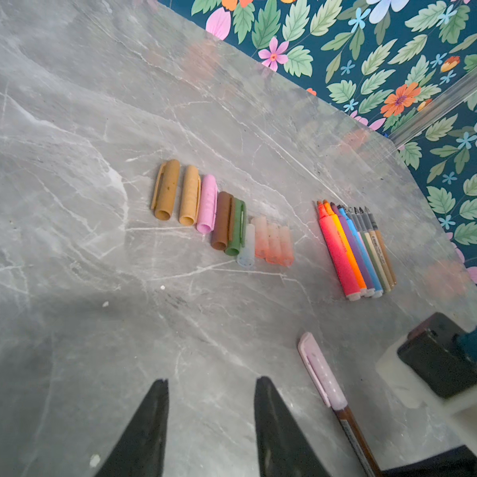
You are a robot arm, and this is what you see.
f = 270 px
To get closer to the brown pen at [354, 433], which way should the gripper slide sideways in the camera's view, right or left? right
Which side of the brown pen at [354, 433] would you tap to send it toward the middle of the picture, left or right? right
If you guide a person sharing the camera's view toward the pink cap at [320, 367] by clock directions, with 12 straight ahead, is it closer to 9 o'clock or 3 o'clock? 3 o'clock
